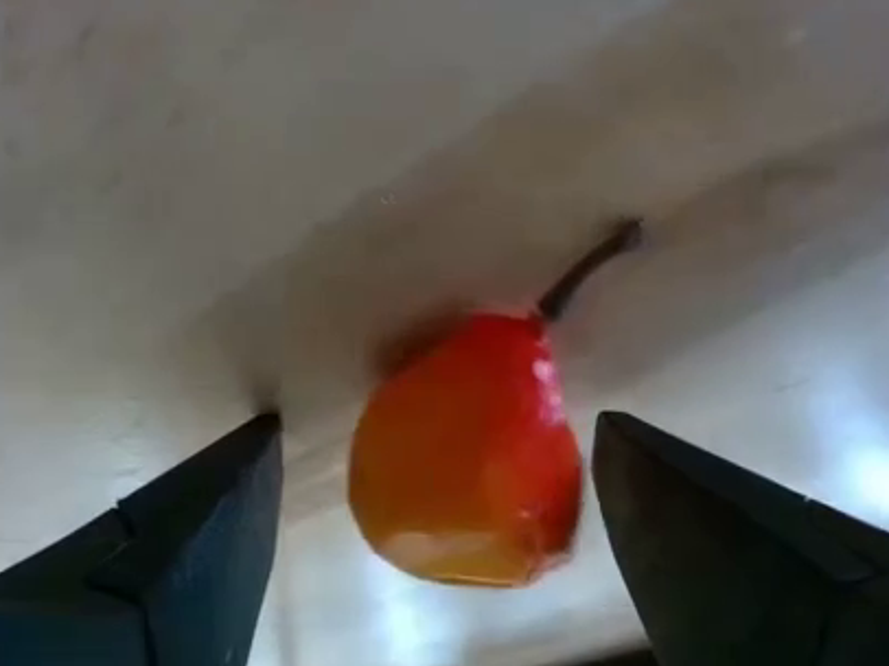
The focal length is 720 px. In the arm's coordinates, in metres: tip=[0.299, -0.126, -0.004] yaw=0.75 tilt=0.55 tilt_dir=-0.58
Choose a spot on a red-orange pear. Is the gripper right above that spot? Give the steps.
Red-orange pear: pixel (469, 450)
Where the gripper would land: (453, 454)
Offset right in the picture ≈ -0.002 m
Offset up in the picture ≈ 0.020 m
Picture right, in the arm's axes = (cos(yaw), sin(yaw)) = (cos(0.75), sin(0.75)) = (0.732, 0.682)
Picture up, in the arm's axes = (-sin(yaw), cos(yaw)) = (-0.682, 0.732)
Move = offset right × picture right + offset up × picture up = -0.002 × (0.732, 0.682) + 0.020 × (-0.682, 0.732) = (-0.015, 0.013) m
New position = tip + move = (0.299, -0.126) + (-0.015, 0.013) = (0.284, -0.113) m
Length of the move = √((-0.015)² + 0.013²) = 0.01985 m
Lined up (within 0.02 m)? 0.01985 < 0.02, so yes
